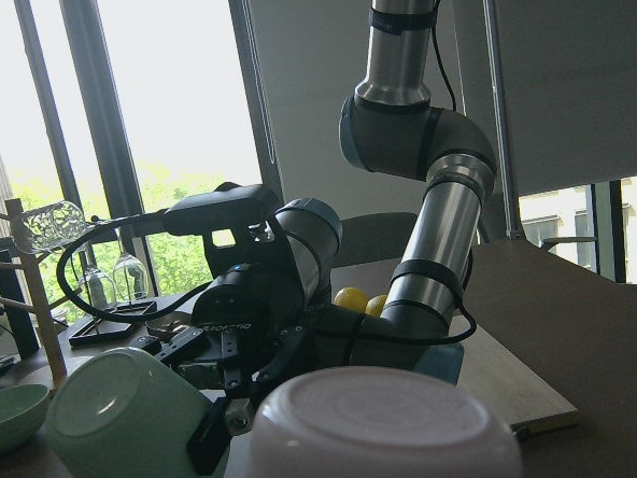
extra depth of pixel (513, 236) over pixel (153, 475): 1.145 m.
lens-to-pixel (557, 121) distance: 2.383 m.
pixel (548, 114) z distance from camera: 2.377 m.
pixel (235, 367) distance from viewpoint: 0.302 m.
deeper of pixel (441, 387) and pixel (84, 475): Pixel (84, 475).
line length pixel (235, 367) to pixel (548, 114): 2.464 m.
